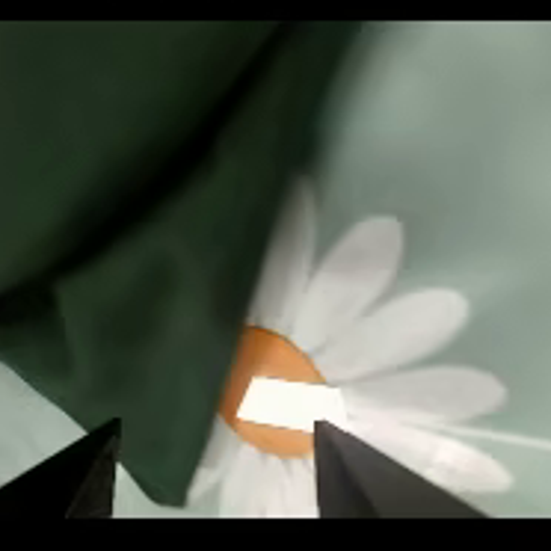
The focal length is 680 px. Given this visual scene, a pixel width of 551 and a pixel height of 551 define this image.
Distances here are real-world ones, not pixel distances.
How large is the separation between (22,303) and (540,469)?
170 millimetres

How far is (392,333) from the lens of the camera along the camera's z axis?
0.158 metres

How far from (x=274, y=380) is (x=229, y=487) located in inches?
2.06

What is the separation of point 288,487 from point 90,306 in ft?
0.271

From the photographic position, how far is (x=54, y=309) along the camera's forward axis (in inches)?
8.84

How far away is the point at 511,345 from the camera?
0.145 m

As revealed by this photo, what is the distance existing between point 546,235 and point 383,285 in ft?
0.116

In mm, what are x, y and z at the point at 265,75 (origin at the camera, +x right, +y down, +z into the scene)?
(-2, -43, 148)

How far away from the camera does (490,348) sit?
0.483 feet

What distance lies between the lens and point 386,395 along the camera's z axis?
166mm

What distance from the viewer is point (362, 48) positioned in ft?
0.443

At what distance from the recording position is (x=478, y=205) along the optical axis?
5.37 inches

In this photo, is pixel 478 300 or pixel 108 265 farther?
pixel 108 265

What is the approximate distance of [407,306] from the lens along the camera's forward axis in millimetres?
153

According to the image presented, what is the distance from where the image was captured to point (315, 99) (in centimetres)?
14.4

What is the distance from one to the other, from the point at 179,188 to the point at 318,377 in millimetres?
61

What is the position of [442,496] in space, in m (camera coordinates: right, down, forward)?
(0.035, 0.046, 0.144)

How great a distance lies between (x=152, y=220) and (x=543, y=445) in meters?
0.109

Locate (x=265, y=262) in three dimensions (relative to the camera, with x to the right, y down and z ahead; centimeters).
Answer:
(-0.3, -0.3, 16.8)

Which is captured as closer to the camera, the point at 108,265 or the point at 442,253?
the point at 442,253
